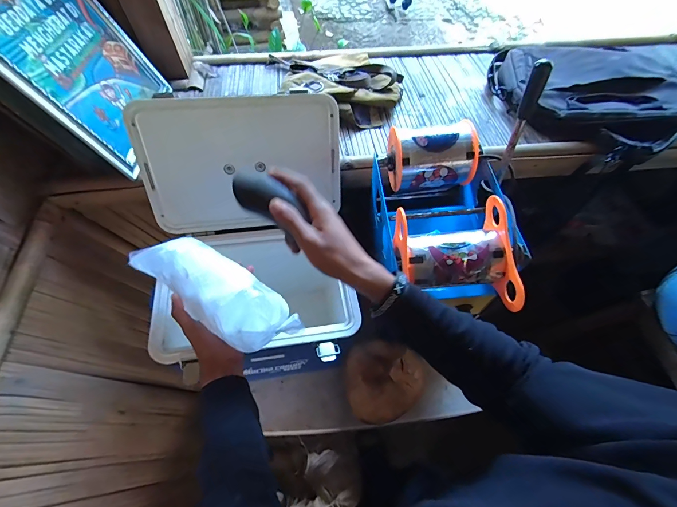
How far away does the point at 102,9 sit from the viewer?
2.270 ft

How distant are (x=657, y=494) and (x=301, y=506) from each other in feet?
3.370

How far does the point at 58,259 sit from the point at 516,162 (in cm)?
101.3

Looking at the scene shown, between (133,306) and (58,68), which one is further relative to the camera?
(133,306)

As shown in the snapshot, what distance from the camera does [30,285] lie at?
1.942 ft

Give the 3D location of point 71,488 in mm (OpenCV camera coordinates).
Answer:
(-492, 435, 593)

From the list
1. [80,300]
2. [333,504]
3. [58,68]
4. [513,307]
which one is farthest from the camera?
[333,504]

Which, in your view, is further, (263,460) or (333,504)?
(333,504)

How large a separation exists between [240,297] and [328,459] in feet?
2.937

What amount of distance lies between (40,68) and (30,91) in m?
0.064

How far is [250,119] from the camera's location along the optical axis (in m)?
0.597

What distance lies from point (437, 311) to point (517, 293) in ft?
0.498

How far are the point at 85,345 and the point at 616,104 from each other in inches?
49.25

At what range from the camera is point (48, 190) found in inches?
25.90

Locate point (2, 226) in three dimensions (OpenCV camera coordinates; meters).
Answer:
(-0.606, -0.048, 0.578)

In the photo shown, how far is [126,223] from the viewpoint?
767 mm

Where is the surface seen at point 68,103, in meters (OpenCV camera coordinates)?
(-0.466, -0.258, 0.554)

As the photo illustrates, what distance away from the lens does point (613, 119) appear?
0.703m

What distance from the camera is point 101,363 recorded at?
687mm

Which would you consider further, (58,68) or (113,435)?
(113,435)

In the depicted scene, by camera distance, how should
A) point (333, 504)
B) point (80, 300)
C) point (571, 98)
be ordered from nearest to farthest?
point (80, 300)
point (571, 98)
point (333, 504)

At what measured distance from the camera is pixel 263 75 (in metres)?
0.900

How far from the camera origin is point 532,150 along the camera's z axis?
70.6 centimetres
